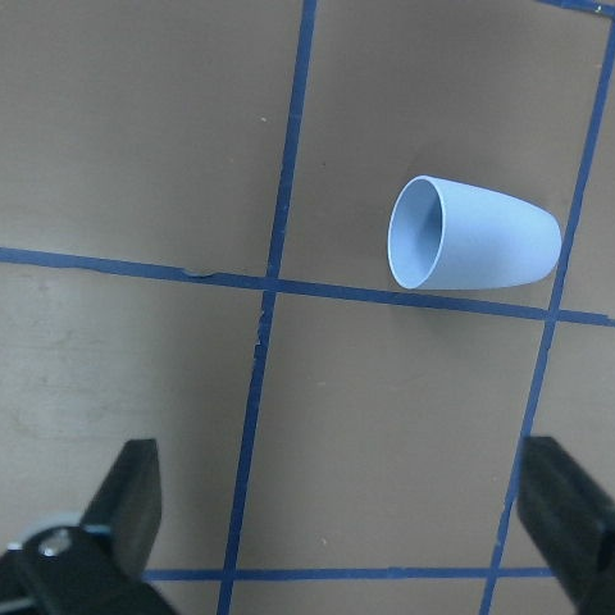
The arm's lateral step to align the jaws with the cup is 9 cm to the right.
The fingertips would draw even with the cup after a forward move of 24 cm.
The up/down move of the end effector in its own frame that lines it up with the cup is 3 cm up.
